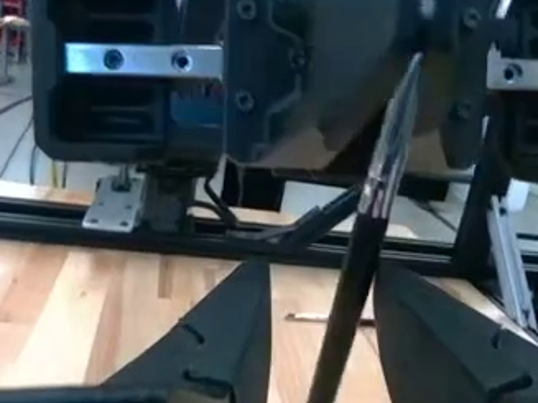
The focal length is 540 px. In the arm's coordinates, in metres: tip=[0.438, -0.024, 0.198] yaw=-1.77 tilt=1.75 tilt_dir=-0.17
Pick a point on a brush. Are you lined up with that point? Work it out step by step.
Brush: at (357, 244)
Where the gripper would land if it went straight down: (328, 290)
Offset right in the picture: about 0.005 m
Offset up in the picture: about 0.001 m
Picture right, in the arm's axes = (cos(yaw), sin(yaw)) = (cos(-1.77), sin(-1.77)) = (-0.198, -0.980)
Picture up, in the arm's axes = (-sin(yaw), cos(yaw)) = (0.980, -0.198)
Move = offset right * picture right + offset up * picture up = 0.005 * (-0.198, -0.980) + 0.001 * (0.980, -0.198) = (0.000, -0.005) m
New position = tip + move = (0.438, -0.024) + (0.000, -0.005) = (0.438, -0.029) m
Distance to move = sqrt(0.000^2 + (-0.005)^2) = 0.005 m
Lined up (within 0.02 m)? 0.005 < 0.02, so yes
